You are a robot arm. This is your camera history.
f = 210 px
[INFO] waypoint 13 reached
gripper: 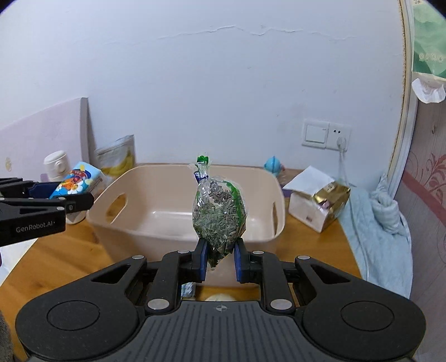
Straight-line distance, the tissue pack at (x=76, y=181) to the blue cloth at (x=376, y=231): 63 cm.
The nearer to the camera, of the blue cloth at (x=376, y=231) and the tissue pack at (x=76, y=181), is the tissue pack.
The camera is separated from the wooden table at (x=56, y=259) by 32 cm.
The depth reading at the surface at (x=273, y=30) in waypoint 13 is 46 cm.
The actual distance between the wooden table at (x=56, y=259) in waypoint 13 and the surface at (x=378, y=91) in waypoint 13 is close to 103 cm.
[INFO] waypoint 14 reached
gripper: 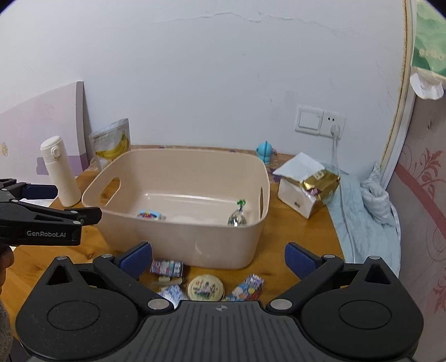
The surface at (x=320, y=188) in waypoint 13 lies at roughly 43 cm from the camera.
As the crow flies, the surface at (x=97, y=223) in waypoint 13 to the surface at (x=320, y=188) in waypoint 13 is 44 cm.
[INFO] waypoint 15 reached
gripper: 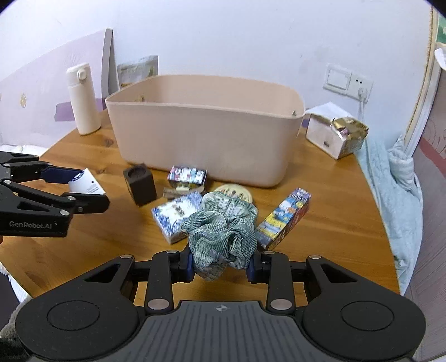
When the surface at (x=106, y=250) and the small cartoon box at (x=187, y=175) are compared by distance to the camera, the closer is the surface at (x=106, y=250).
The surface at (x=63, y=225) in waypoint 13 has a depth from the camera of 12 cm.
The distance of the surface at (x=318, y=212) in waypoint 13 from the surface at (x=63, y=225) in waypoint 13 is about 42 cm.
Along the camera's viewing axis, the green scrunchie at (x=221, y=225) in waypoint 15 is 12 cm out.
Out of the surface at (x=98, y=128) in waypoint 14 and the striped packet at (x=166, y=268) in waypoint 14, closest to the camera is the striped packet at (x=166, y=268) in waypoint 14.
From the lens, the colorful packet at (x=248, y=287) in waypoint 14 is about 27 cm away.
